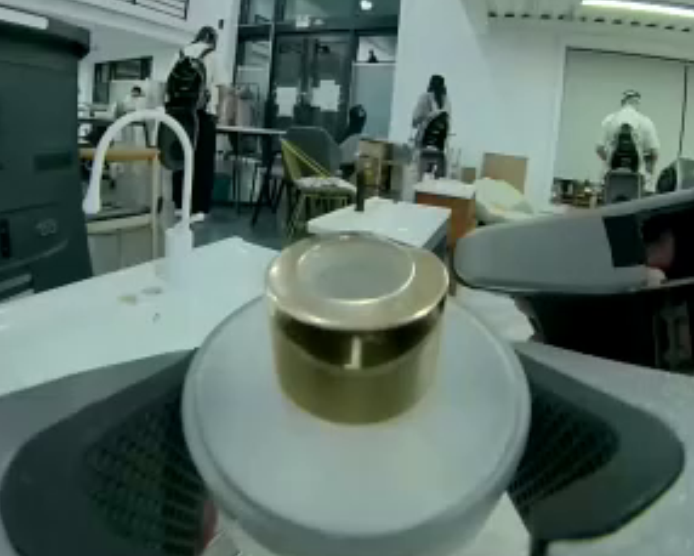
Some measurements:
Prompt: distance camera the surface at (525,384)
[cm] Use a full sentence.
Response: From where the picture was taken, the surface at (525,384) is about 7.2 cm away.

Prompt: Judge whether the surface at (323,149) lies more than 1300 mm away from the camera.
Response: yes

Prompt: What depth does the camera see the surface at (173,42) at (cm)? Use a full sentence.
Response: The surface at (173,42) appears at a camera distance of 525.3 cm.

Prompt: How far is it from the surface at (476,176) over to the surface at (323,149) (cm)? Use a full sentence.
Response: The surface at (323,149) lies at a distance from the surface at (476,176) of about 302.5 cm.

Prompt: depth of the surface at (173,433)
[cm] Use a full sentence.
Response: The distance from the camera to the surface at (173,433) is 7.6 cm.

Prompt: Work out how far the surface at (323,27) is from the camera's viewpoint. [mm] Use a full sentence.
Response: In camera coordinates, the surface at (323,27) has a depth of 4688 mm.

